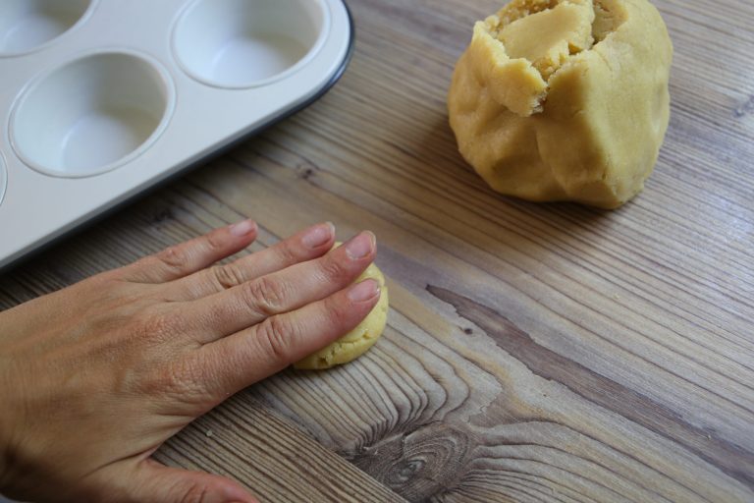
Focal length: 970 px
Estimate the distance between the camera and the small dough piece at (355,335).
It's roughly 35.3 centimetres from the lens.
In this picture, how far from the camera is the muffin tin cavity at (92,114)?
Around 43.1 centimetres.
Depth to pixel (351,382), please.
Maybe 35.8 centimetres.
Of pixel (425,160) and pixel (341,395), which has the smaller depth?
Pretty sure it's pixel (341,395).
